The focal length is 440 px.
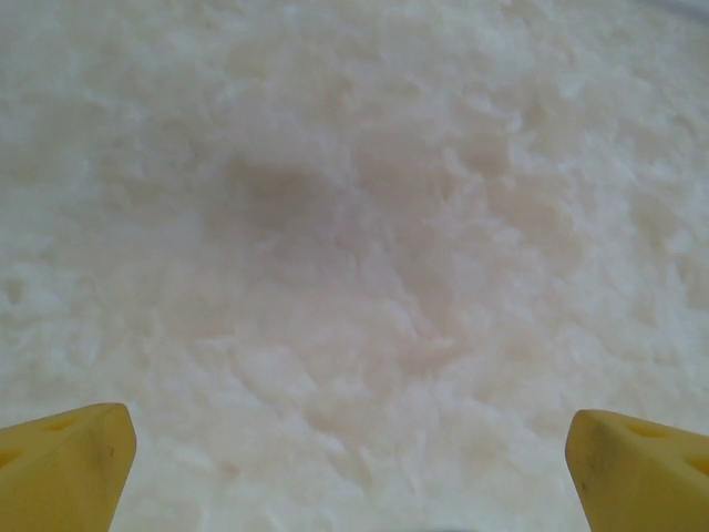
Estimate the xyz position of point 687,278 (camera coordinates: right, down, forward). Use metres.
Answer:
(0.239, 0.006, 0.302)

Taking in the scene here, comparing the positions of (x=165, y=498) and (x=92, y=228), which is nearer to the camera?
(x=165, y=498)

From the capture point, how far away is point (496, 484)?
24.0 cm

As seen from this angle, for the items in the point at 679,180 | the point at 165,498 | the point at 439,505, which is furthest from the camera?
the point at 679,180

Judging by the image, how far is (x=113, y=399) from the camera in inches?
8.62

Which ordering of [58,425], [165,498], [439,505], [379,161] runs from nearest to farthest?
[58,425], [165,498], [439,505], [379,161]

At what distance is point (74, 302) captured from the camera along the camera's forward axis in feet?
0.75

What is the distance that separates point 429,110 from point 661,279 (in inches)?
7.86

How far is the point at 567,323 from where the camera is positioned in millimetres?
276

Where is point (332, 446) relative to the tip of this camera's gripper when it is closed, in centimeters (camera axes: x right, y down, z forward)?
(-0.8, 5.9, 13.7)

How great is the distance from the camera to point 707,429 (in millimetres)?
272

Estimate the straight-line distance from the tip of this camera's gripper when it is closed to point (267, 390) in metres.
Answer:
0.15

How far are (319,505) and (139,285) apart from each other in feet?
0.49

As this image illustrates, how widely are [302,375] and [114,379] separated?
0.317ft

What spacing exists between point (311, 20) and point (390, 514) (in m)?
0.32

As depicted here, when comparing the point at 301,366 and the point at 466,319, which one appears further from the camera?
the point at 466,319

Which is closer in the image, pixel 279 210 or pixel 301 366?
pixel 301 366

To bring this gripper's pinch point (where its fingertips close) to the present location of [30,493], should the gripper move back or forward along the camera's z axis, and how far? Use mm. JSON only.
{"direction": "back", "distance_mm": 28}

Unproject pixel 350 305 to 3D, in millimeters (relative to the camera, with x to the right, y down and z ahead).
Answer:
(2, 21, 255)

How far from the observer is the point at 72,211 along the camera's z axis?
243 mm

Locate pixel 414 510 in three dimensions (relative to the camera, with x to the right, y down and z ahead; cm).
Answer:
(3.6, 12.7, 22.9)

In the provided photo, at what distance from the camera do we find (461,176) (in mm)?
295

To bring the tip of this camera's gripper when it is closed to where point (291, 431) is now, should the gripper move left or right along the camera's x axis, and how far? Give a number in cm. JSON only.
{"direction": "left", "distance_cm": 3.0}

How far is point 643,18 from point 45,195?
0.48m

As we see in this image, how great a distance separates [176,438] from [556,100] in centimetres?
34.4

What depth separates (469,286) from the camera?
0.893 ft

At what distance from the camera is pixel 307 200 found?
0.27m
